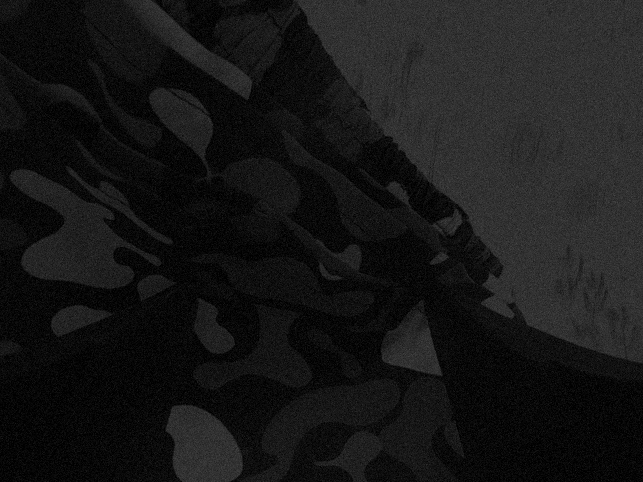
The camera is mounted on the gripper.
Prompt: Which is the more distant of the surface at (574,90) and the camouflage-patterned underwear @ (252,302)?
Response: the surface at (574,90)

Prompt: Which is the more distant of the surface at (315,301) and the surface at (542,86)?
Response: the surface at (542,86)

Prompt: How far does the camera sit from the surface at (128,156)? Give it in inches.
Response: 4 in

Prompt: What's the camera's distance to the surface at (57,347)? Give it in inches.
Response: 3 in

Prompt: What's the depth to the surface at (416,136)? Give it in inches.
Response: 6 in

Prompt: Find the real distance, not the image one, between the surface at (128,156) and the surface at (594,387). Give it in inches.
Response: 5 in

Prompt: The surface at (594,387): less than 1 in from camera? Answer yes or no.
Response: no

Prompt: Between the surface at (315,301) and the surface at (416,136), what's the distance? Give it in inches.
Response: 3 in

